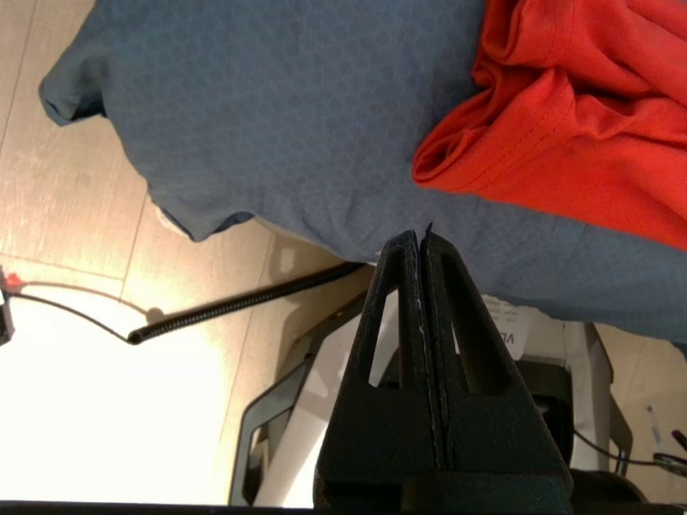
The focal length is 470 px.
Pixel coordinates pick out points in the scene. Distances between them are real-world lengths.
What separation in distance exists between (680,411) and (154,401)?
41.24 inches

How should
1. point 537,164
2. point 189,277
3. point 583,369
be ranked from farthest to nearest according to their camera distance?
1. point 189,277
2. point 583,369
3. point 537,164

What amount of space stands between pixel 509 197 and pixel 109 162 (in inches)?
25.41

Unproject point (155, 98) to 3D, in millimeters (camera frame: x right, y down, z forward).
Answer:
(-91, -77, 233)

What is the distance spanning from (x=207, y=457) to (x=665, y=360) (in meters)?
0.923

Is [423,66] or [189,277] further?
[189,277]

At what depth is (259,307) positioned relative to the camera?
2.562 feet

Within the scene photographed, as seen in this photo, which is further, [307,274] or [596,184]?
[307,274]

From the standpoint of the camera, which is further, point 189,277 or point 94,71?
point 189,277

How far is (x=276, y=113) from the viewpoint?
8.91 inches

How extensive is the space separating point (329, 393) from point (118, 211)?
0.428 metres

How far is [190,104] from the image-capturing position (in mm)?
230

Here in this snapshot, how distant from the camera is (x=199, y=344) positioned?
771 millimetres

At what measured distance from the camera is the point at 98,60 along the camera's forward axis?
236 mm

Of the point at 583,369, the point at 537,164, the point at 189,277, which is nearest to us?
the point at 537,164

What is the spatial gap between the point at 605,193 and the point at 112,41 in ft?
0.819

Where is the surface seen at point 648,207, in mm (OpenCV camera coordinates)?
(166, -28, 242)

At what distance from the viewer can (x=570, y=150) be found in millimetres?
211

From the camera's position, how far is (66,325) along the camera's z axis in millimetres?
730

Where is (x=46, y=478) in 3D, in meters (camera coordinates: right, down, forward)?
(-0.468, 0.349, 0.759)

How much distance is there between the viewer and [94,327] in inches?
29.07

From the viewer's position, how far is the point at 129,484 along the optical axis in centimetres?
78.7

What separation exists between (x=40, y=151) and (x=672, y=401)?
124.2 cm
